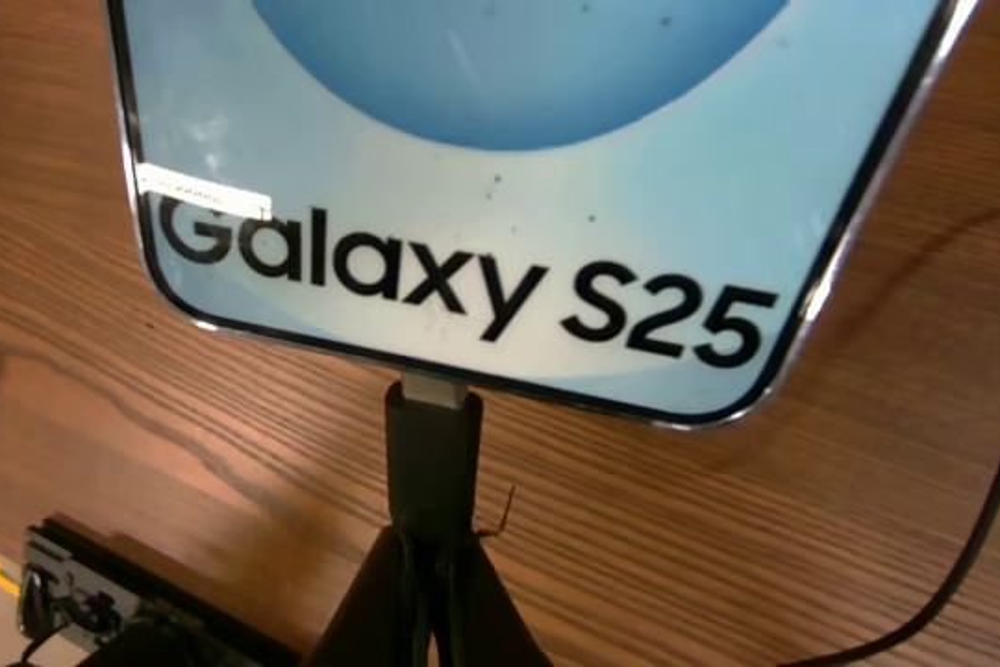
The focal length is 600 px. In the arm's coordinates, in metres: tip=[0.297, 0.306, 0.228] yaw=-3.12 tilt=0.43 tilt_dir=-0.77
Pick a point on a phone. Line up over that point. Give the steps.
Phone: at (515, 195)
Going straight down, the gripper lands at: (568, 343)
Gap right in the image ≈ 0.017 m, after correcting for the viewing angle (in raw pixels, the point is left of the landing spot)
Gap up in the image ≈ 0.053 m
Image right, in the arm's axes = (cos(yaw), sin(yaw)) = (cos(-3.12), sin(-3.12)) = (-1.000, -0.022)
Image up, in the arm's axes = (-sin(yaw), cos(yaw)) = (0.022, -1.000)
Move = gap right × image right + gap up × image up = 0.017 × (-1.000, -0.022) + 0.053 × (0.022, -1.000) = (-0.016, -0.053) m
Goal = tip + move = (0.297, 0.306) + (-0.016, -0.053) = (0.281, 0.253) m
Length of the move = √((-0.016)² + (-0.053)²) = 0.055 m
Already lined up (within 0.02 m)? 0.055 ≥ 0.02, so no
